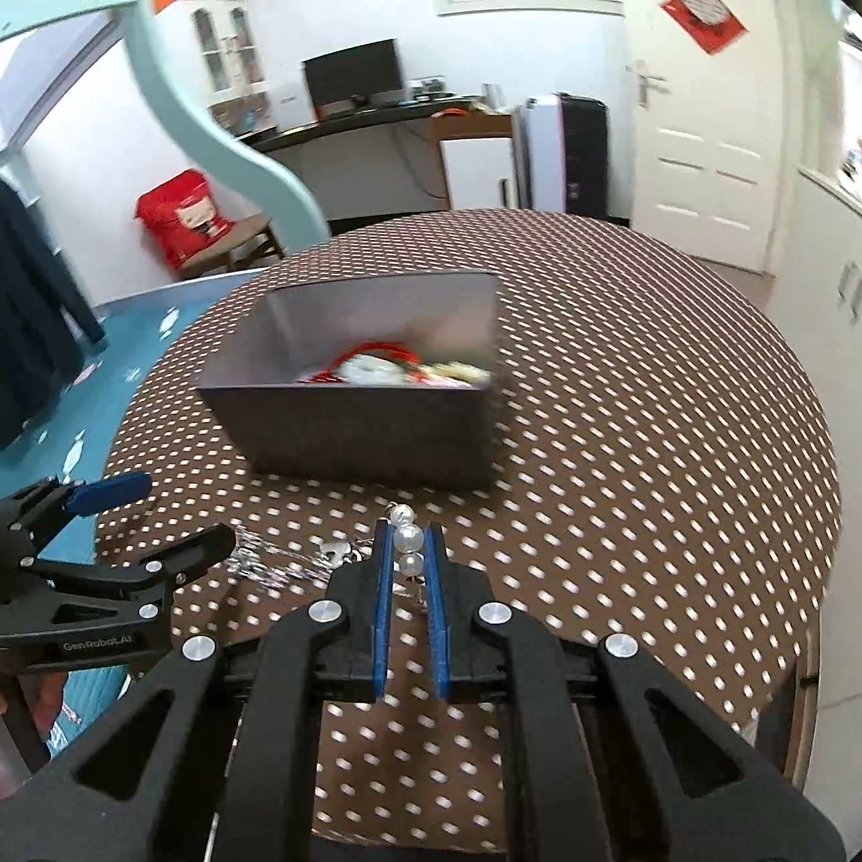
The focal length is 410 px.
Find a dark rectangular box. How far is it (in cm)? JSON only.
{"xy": [415, 435], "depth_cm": 17.6}
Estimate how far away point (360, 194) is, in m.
2.13
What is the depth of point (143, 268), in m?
1.47
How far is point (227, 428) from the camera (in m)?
0.20
